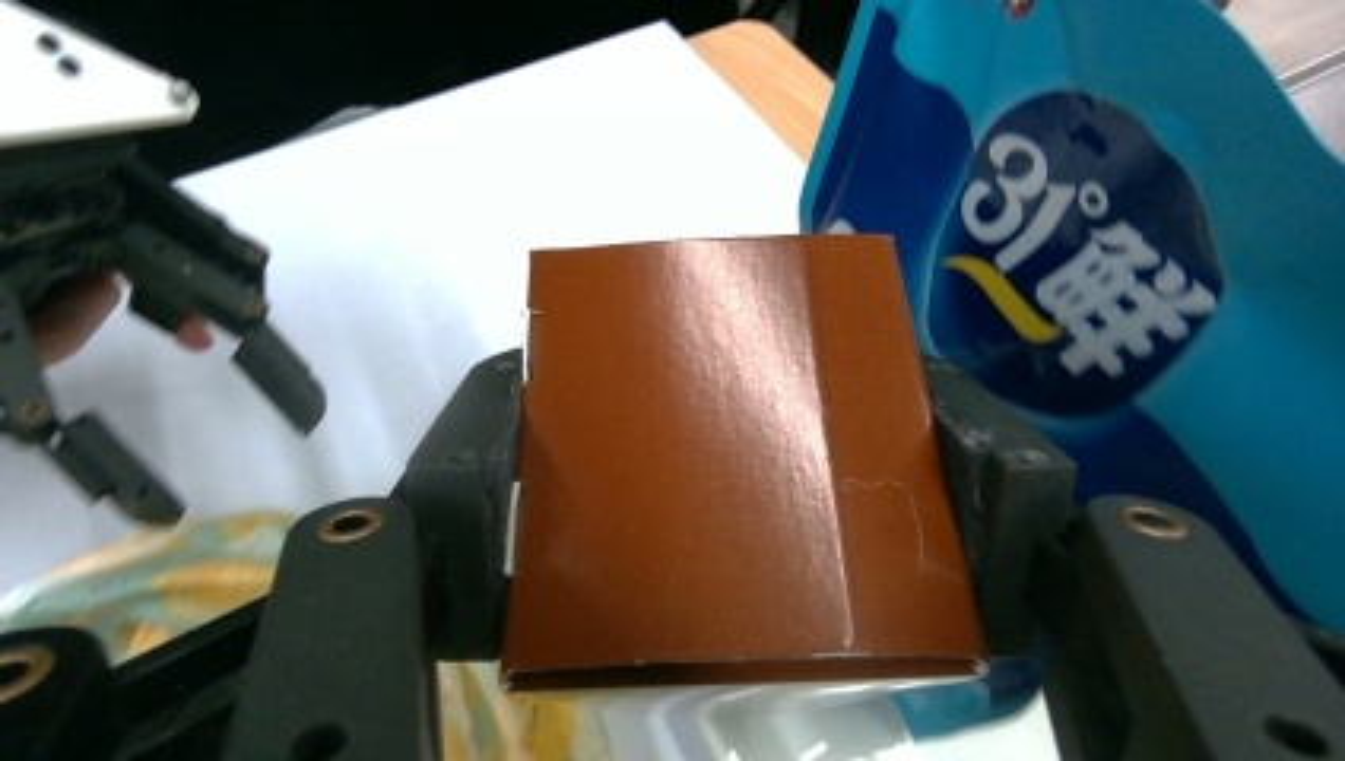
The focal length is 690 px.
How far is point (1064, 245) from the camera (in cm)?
13.3
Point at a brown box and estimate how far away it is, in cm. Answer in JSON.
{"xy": [740, 546], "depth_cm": 8.1}
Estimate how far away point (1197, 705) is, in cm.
4.8
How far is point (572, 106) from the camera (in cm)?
47.5
